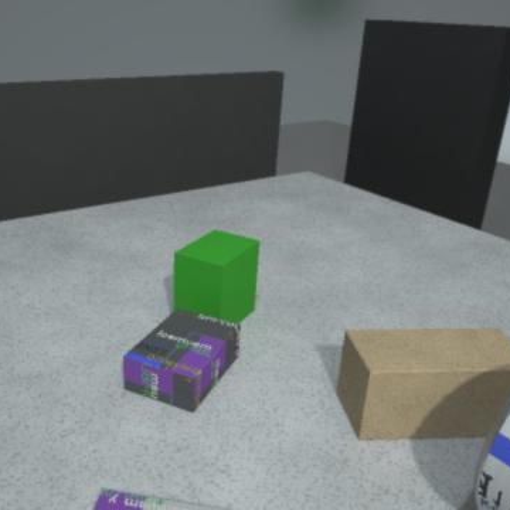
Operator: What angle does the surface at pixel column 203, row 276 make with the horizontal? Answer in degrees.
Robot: 90°
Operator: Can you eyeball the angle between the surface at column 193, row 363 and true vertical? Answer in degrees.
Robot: 89°
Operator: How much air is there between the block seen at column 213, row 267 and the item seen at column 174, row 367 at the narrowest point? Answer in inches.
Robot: 0.4 inches
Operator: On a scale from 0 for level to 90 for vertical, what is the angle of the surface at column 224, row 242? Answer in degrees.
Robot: 0°
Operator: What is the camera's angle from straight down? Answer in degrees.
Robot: 67°
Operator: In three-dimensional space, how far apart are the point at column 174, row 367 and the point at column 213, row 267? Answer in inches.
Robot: 3.2 inches
